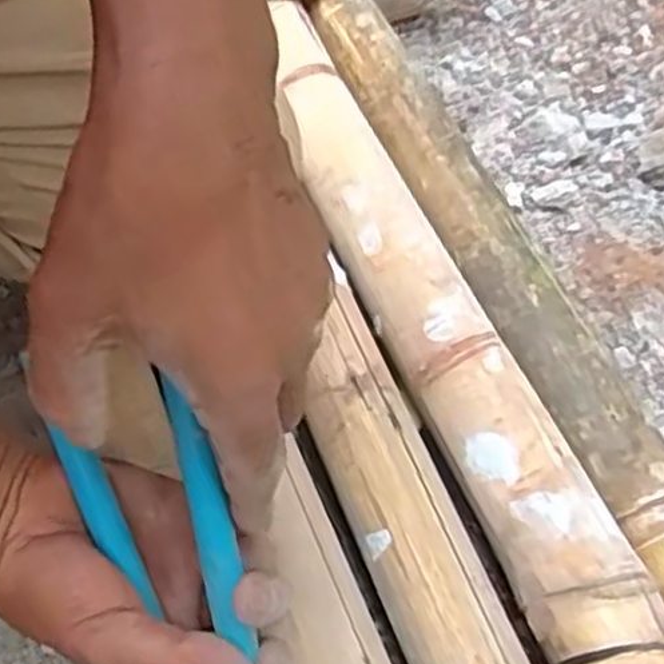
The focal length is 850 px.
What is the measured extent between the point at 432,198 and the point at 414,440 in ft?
0.613

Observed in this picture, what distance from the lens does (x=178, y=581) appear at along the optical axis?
0.358m

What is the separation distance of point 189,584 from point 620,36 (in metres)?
0.653

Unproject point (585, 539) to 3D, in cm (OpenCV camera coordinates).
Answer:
(12.6, 10.8, 45.8)

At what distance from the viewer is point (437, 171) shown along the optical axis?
0.613 metres

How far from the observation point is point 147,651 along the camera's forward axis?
0.312 meters

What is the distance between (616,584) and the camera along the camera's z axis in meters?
0.448

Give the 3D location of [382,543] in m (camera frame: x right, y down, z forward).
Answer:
(0.025, 0.114, 0.461)

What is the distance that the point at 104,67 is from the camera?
23.7cm

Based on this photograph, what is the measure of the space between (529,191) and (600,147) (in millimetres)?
76

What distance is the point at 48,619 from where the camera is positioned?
1.016ft

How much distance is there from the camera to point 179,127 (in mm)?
236

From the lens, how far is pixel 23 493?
0.328 metres

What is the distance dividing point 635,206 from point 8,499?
20.62 inches

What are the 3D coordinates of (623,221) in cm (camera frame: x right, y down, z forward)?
(20.1, -7.6, 67.5)

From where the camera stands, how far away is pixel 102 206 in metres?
0.233
